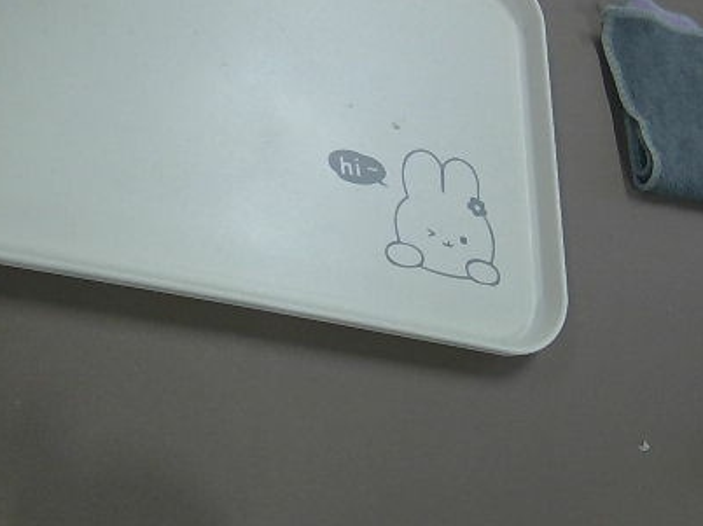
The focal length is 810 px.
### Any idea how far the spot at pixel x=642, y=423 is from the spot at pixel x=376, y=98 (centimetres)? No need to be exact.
20 centimetres.

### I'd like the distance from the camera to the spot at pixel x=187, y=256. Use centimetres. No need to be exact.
31 centimetres.

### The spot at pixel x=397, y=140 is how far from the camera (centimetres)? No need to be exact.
38 centimetres.

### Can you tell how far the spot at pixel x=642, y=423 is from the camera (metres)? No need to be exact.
0.39 metres.

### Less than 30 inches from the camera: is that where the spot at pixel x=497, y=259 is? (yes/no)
Yes.

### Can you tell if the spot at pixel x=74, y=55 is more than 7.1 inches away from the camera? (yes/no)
Yes.

